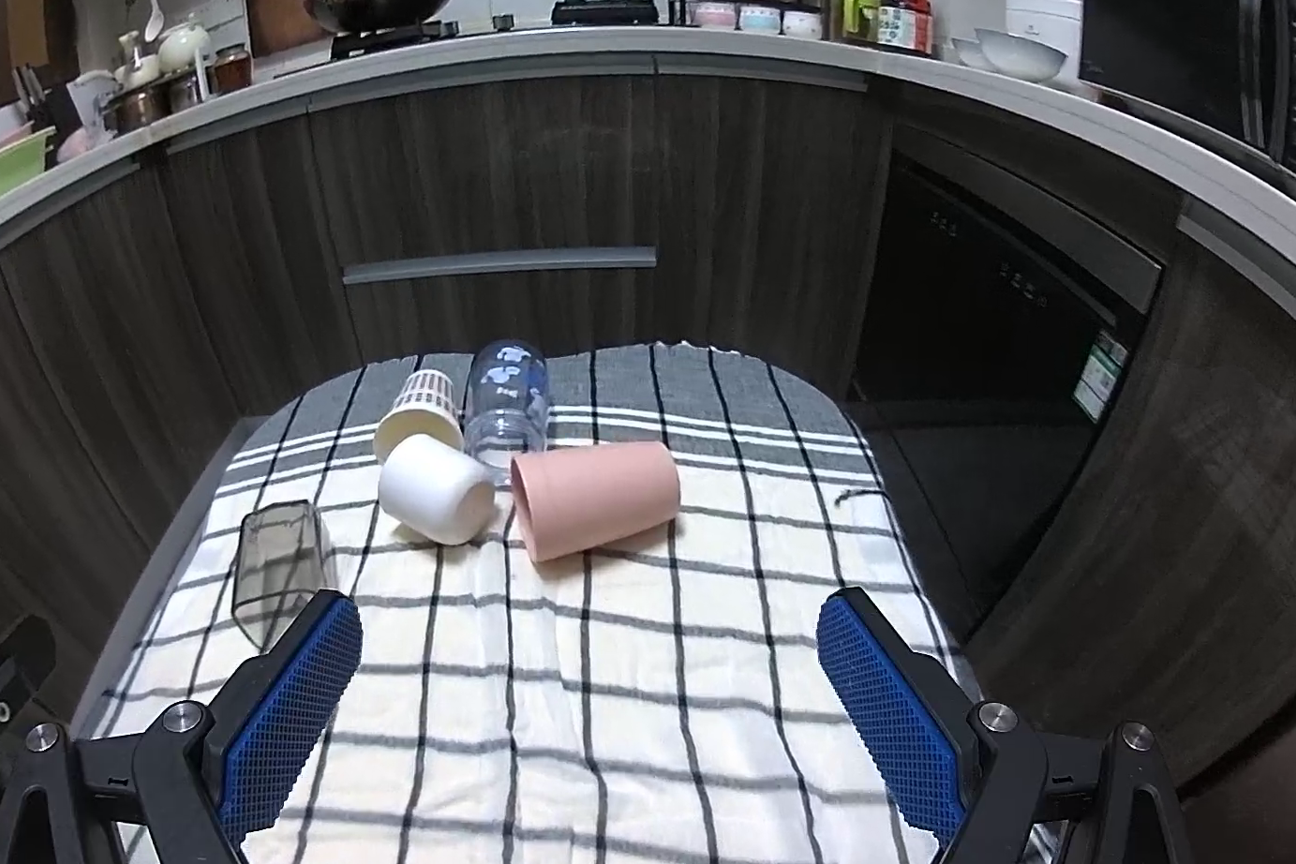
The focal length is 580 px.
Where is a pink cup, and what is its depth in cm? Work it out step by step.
Pixel: (577, 500)
Edges: (587, 448), (607, 542)
Size in the image = √((607 - 587)² + (542 - 448)²) = 96 px
Real size ≈ 6.3 cm
Distance = focal length · real size / size in the image = 580 · 6.3 / 96 = 38.1 cm
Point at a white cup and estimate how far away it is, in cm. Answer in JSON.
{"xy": [431, 488], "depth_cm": 37.3}
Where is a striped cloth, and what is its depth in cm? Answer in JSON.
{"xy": [598, 775], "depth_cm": 26.8}
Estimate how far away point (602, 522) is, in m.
0.37
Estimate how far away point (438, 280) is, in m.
1.00
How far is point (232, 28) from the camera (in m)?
1.05
